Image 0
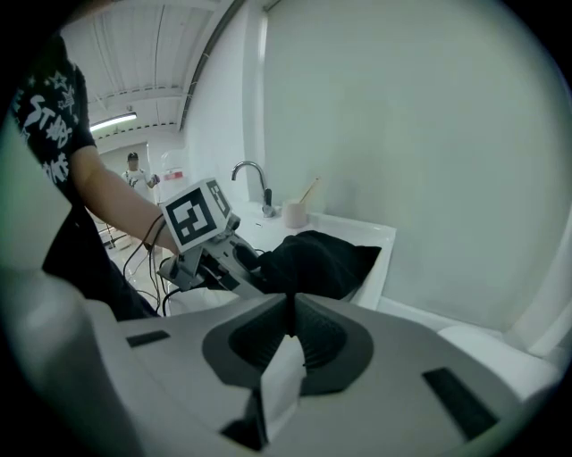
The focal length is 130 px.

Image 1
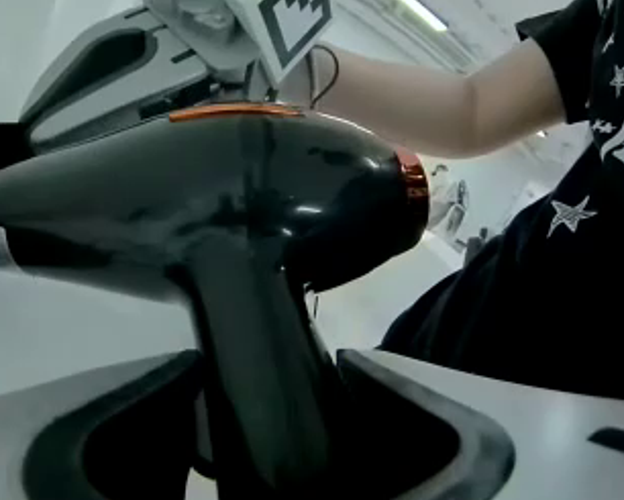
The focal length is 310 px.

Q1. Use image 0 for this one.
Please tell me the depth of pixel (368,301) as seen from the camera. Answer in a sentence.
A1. The distance from the camera to pixel (368,301) comes out to 19.3 cm.

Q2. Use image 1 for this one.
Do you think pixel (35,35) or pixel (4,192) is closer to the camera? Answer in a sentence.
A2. Checking pixel (35,35) against pixel (4,192), the one with less depth is pixel (4,192).

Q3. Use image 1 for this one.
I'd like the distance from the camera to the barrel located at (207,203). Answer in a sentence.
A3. The camera sees the barrel located at (207,203) at a depth of 9.9 cm.

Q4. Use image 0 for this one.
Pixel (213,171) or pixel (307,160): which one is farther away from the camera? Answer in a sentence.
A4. Of pixel (213,171) and pixel (307,160), the one with the larger depth is pixel (213,171).

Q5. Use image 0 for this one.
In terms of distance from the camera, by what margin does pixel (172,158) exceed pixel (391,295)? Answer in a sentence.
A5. The front-to-back separation from pixel (391,295) back to pixel (172,158) is 47.4 cm.

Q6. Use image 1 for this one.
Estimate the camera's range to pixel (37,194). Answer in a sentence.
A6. Pixel (37,194) lies at roughly 9.0 cm from the camera.

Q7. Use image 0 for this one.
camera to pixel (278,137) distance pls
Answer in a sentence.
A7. Measured from the camera, pixel (278,137) is 70.2 cm away.

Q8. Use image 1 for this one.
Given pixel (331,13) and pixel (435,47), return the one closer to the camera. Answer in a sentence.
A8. Of pixel (331,13) and pixel (435,47), the shallower in depth is pixel (331,13).

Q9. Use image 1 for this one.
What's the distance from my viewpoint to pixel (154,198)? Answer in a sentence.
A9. The distance between the lens and pixel (154,198) is 9.6 cm.

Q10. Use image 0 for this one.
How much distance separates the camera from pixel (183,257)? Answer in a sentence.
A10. The depth of pixel (183,257) is 14.4 cm.

